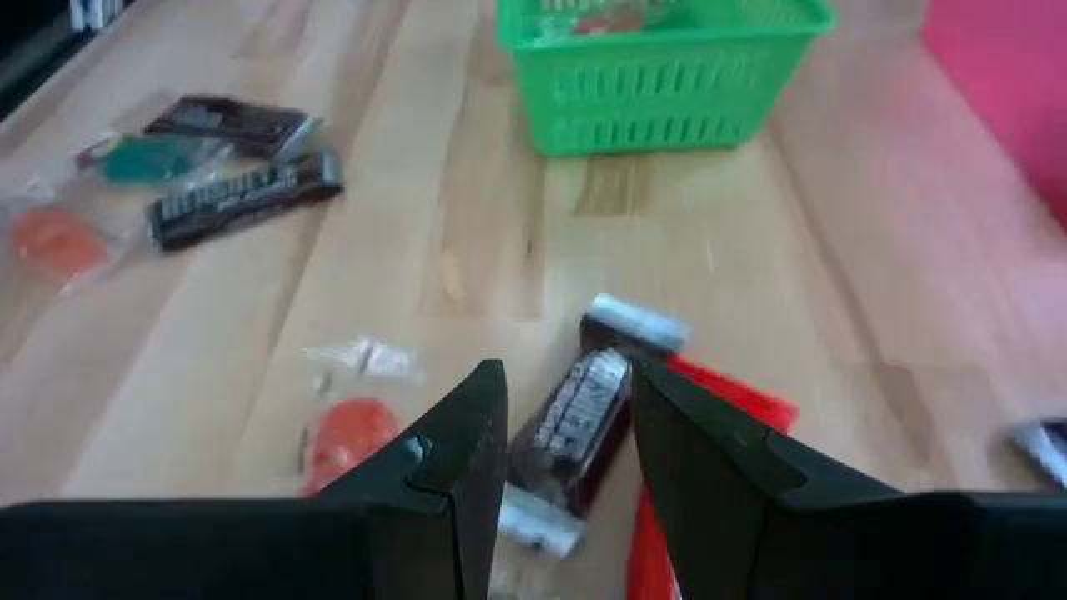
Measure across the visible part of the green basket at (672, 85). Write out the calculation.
Actual size ≈ 9.7 cm
Opposite edges: (519, 77), (787, 77)
Size in pixels = 787 - 519 = 268 px
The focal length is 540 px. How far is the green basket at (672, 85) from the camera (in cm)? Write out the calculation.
Distance from the camera = focal length · actual size / size in pixels = 540 · 9.7 / 268 = 19.5 cm
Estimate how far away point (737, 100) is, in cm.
20.3
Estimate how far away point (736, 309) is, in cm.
17.7
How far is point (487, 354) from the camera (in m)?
0.17
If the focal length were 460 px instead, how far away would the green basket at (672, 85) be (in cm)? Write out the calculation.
Distance from the camera = focal length · actual size / size in pixels = 460 · 9.7 / 268 = 16.6 cm
